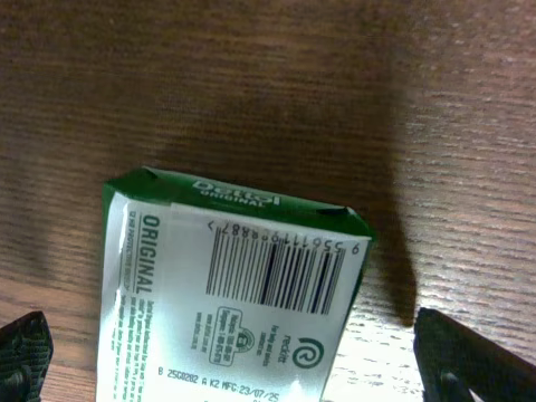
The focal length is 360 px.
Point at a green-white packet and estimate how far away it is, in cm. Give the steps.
Location: (232, 262)
Endpoints: (103, 283), (355, 291)
Apparent span = √((355 − 103)² + (291 − 283)²) = 252 px
Actual span ≈ 5.4 cm
Depth = focal length × actual span ÷ apparent span = 360 × 5.4 ÷ 252 = 7.7 cm
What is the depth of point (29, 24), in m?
0.091
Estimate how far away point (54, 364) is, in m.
0.120
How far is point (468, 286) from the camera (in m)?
0.097
